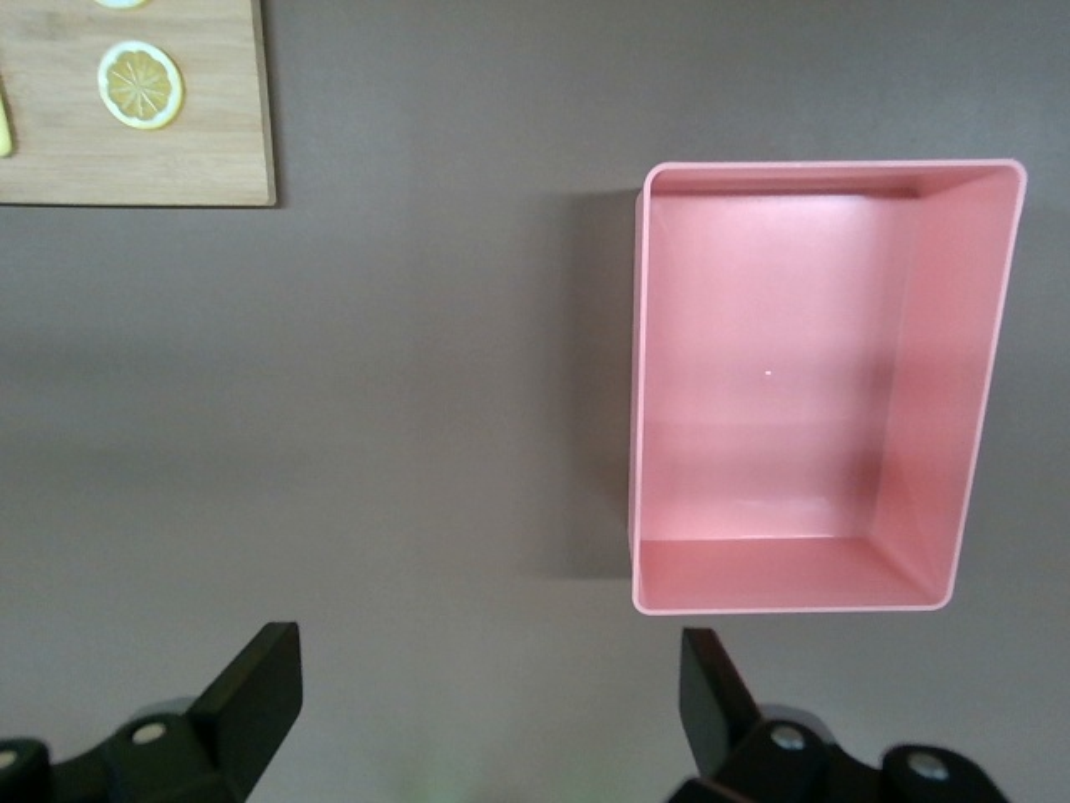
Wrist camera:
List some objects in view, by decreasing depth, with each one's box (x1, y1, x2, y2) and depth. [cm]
pink plastic bin: [630, 161, 1027, 614]; 53.1 cm
wooden cutting board: [0, 0, 274, 206]; 48.0 cm
lemon slice: [97, 40, 184, 130]; 46.7 cm

